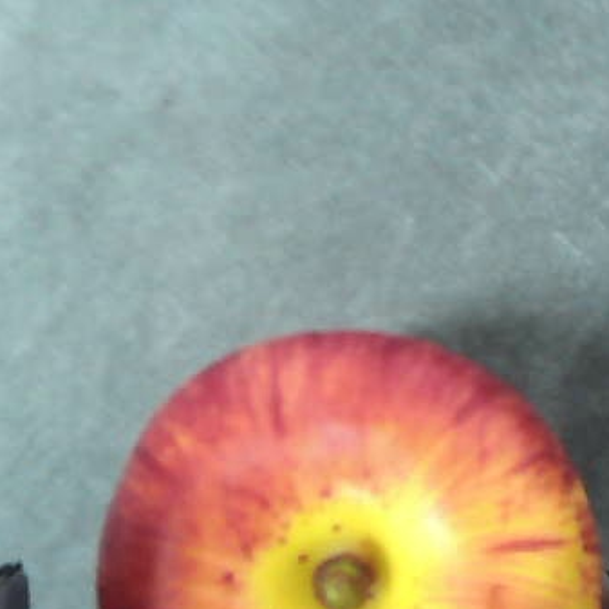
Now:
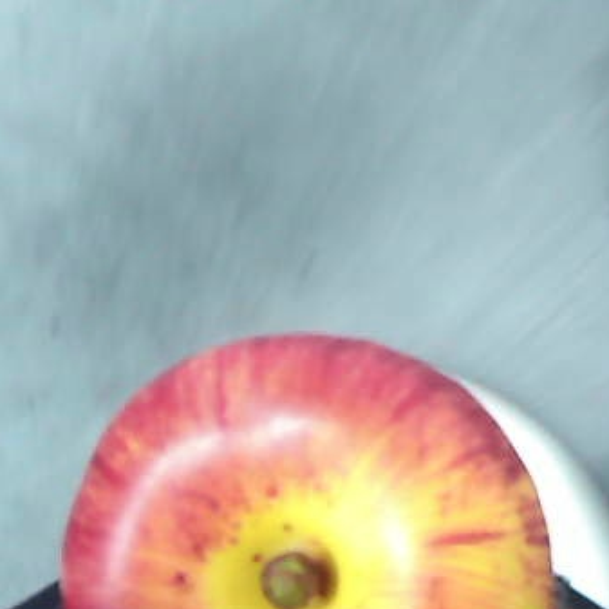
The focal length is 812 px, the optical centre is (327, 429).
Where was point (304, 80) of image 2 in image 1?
[346, 242]
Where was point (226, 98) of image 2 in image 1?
[163, 288]
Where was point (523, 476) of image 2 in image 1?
moved
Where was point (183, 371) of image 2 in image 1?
moved
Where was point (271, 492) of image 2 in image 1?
moved
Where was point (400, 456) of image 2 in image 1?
moved
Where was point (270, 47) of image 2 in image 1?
[261, 143]
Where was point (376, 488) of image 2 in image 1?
moved
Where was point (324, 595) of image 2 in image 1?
moved
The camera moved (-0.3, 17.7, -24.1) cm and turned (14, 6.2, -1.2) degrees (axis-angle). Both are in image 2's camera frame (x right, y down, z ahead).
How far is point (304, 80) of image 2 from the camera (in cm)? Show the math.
Match in image 1: (346, 242)
Lens distortion: small
Corrected for the turn = (346, 242) rotated by (-14, -6.2, 1.2) degrees = (260, 443)
Shift in y = 443 - 80 = 363 px
Pixels from centre = 443 - 429 = 14 px
Depth = (focal length * move down - pixels from centre * move ahead) / shift = (812 * 17.7 - 14 * (-24.1)) / 363 = (14372.4 - (-337.4)) / 363 = 14709.8 / 363 = 40.5 cm
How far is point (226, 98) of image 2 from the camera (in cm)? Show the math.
Match in image 1: (163, 288)
Lens distortion: small
Corrected for the turn = (163, 288) rotated by (-14, -6.2, 1.2) degrees = (72, 483)
Shift in y = 483 - 98 = 385 px
Pixels from centre = 483 - 429 = 54 px
Depth = (focal length * move down - pixels from centre * move ahead) / shift = (812 * 17.7 - 54 * (-24.1)) / 385 = (14372.4 - (-1301.4)) / 385 = 15673.8 / 385 = 40.7 cm
